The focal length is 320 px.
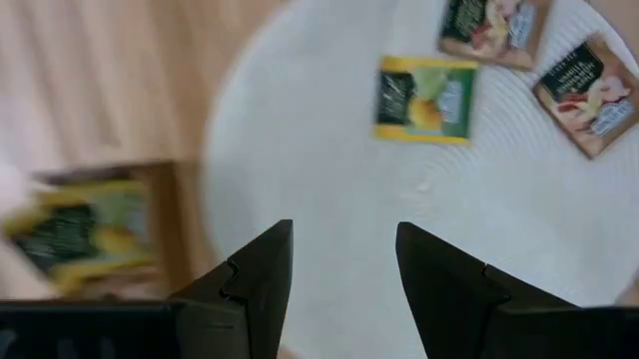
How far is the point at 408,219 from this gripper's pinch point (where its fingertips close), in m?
0.18

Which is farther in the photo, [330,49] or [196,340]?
[330,49]

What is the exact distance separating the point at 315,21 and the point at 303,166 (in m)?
0.12

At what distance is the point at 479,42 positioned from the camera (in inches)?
10.28

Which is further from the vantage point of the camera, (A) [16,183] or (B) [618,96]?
(A) [16,183]

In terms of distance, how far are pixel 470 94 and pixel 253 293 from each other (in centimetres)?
26.5

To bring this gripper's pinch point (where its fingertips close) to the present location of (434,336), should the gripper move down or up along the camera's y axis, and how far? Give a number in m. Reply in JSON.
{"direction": "down", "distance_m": 0.020}

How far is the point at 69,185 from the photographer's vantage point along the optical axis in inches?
9.93

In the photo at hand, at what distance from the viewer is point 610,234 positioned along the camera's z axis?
10.55 inches

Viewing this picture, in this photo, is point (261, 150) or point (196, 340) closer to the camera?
point (196, 340)

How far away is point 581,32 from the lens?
256 mm

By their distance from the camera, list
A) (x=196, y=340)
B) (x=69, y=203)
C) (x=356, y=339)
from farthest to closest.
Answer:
(x=356, y=339) → (x=69, y=203) → (x=196, y=340)

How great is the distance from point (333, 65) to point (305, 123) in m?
0.06

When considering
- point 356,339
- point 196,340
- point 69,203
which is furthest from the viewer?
point 356,339

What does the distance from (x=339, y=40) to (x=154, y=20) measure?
0.17 meters

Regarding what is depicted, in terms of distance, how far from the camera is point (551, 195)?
269 mm

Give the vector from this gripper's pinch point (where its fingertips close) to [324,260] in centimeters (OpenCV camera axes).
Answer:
(-0.7, 5.2, 18.2)

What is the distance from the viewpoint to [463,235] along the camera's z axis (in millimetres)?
279

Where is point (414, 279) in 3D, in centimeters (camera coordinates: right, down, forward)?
(2.6, 2.7, 9.1)

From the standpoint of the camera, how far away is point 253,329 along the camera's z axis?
0.06 meters

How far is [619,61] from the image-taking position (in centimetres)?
25.4

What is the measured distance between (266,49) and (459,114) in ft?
0.57

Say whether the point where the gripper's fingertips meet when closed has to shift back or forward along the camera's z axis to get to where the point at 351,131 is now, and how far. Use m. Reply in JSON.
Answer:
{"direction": "forward", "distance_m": 0.169}

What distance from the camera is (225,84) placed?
28.6 cm

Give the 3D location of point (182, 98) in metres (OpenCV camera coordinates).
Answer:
(-0.126, -0.076, 0.291)

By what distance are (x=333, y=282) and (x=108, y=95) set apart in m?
0.27

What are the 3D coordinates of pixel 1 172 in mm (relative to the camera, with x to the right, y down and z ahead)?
(-313, -10, 313)
